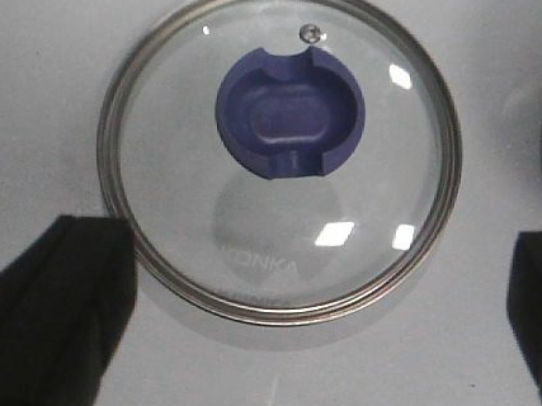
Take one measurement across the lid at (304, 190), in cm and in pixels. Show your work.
Real span ≈ 17.4 cm
Opposite edges: (189, 4), (372, 300)
Apparent span = √((372 - 189)² + (300 - 4)²) = 348 px
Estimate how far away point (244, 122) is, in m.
0.25
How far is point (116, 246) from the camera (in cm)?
9.6
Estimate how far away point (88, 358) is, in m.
0.08
